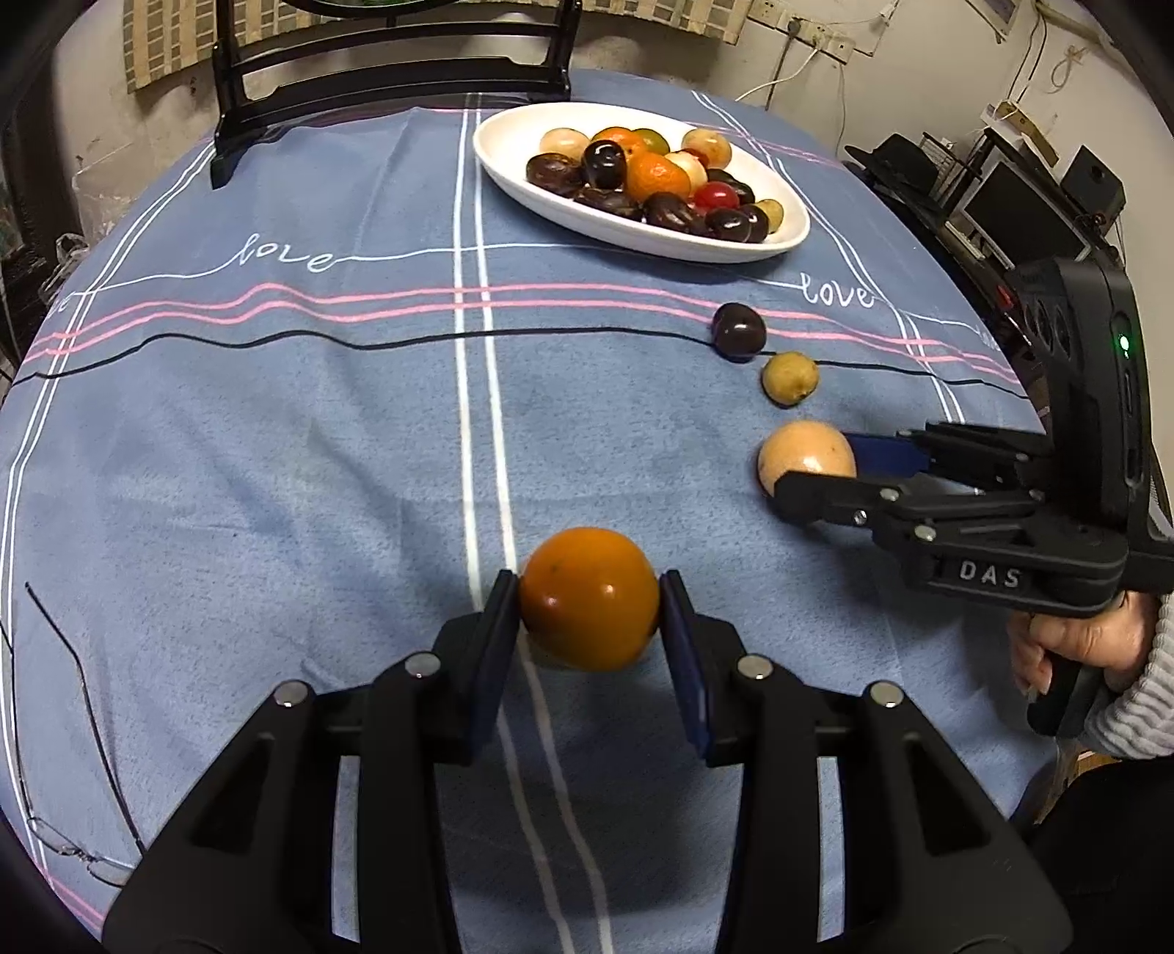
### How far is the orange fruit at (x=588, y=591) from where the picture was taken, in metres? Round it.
0.10

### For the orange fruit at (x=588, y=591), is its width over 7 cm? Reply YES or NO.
NO

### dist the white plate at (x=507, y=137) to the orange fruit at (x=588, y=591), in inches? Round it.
13

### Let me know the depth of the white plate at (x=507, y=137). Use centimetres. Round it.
28

